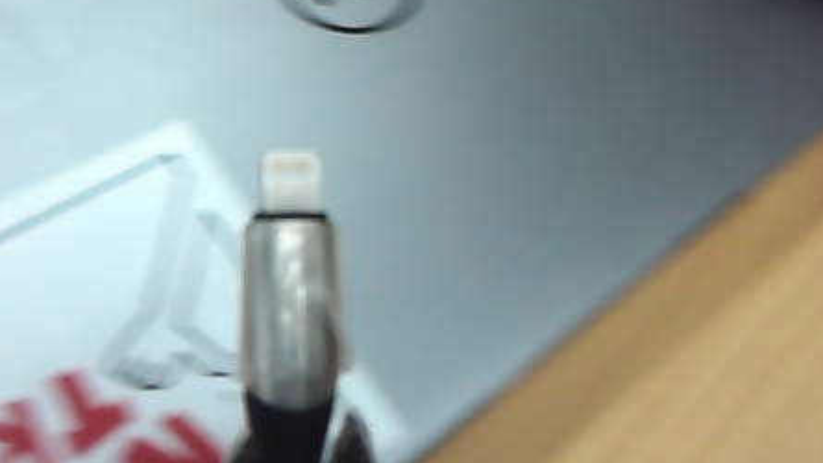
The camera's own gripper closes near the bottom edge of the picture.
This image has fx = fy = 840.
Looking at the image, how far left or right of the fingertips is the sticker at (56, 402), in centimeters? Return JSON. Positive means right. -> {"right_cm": -5.3}
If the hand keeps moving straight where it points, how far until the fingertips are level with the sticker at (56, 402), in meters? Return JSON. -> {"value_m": 0.047}
